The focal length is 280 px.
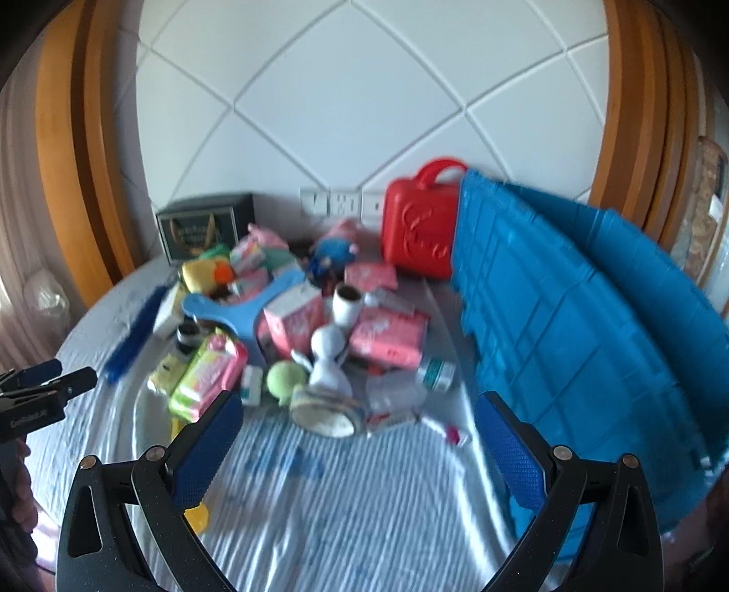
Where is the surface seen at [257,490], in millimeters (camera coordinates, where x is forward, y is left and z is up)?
(302, 133, -242)

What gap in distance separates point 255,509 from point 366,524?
5.58 inches

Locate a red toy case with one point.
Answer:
(419,223)

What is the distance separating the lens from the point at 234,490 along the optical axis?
29.7 cm

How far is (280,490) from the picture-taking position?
306 mm

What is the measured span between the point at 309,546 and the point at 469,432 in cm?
27.5

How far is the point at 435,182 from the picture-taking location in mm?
519

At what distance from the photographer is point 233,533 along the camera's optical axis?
0.813 feet

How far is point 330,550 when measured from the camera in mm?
249

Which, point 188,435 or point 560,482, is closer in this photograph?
point 560,482

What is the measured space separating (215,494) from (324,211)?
54.9cm

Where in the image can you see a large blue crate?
(569, 318)

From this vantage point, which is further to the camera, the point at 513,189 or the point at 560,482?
the point at 513,189

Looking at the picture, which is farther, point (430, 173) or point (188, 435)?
point (430, 173)

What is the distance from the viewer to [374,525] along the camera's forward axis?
27.8 cm

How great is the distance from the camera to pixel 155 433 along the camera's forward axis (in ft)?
1.106

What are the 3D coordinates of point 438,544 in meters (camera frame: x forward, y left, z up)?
(0.261, -0.102, -0.306)

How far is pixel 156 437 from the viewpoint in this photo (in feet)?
1.091

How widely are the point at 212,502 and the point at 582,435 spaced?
1.363ft
